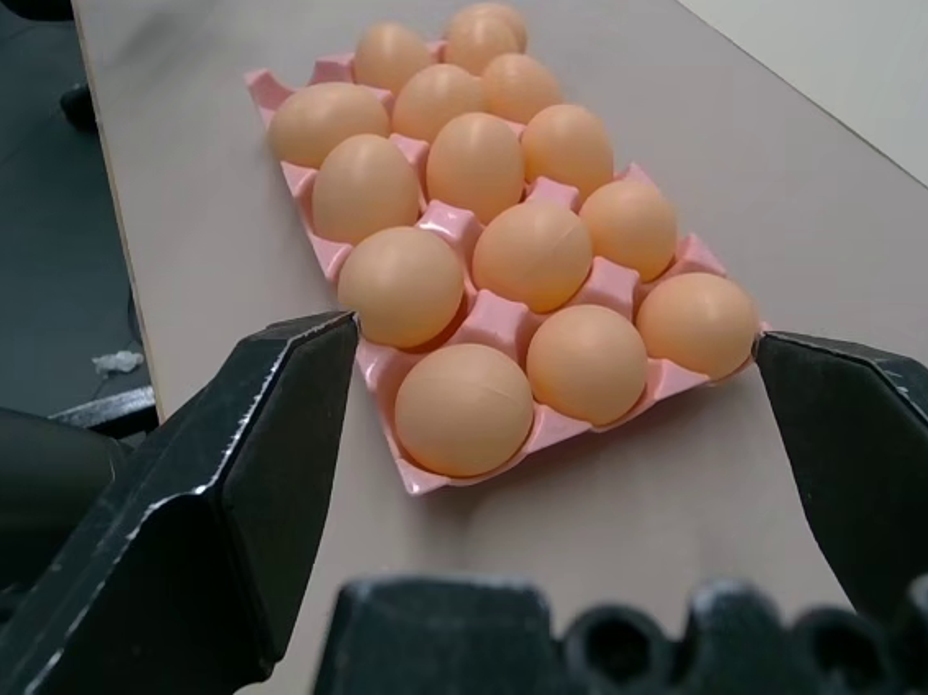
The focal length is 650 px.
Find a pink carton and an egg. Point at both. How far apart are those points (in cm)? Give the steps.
Pink carton: pixel (495, 322), depth ≈ 21.5 cm
Egg: pixel (463, 404), depth ≈ 18.4 cm
Difference across the image ≈ 2.4 cm
Depth difference = 21.5 − 18.4 = 3.1 cm
Total distance = √(difference across the image² + depth difference²) = √(2.4² + 3.1²) = 3.9 cm
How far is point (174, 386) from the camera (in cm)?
22.7
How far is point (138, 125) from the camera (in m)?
0.327
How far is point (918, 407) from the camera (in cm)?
6.7
